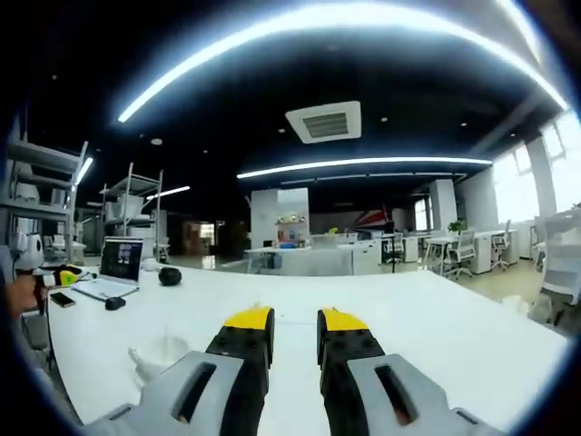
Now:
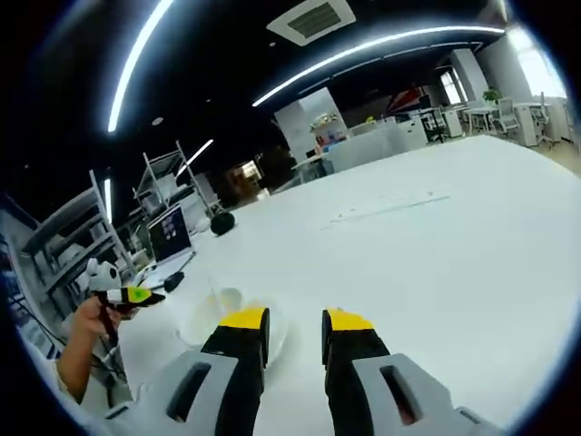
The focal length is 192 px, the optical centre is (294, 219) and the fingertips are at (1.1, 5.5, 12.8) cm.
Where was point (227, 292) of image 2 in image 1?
[177, 341]
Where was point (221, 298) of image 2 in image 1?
[171, 345]
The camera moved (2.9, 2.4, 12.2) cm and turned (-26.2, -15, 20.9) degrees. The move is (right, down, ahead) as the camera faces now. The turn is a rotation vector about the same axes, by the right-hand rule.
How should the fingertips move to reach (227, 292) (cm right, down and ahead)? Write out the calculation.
In image 1: (177, 341)
Lens distortion: too large to triangulate
Estimated depth ~ 22.9 cm
Right of the camera ~ -8.9 cm
Down from the camera ~ 9.6 cm
From the fingertips = (right, down, depth) - fingertips = (-8.9, 9.6, 22.9) - (1.1, 5.5, 12.8) = (-10.0, 4.1, 10.1) cm
Between the fingers? no
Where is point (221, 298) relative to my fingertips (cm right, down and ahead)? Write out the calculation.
In image 1: (171, 345)
Lens distortion: too large to triangulate
Estimated depth ~ 22.7 cm
Right of the camera ~ -9.7 cm
Down from the camera ~ 10.6 cm
From the fingertips = (right, down, depth) - fingertips = (-9.7, 10.6, 22.7) - (1.1, 5.5, 12.8) = (-10.8, 5.1, 9.9) cm
Between the fingers? no
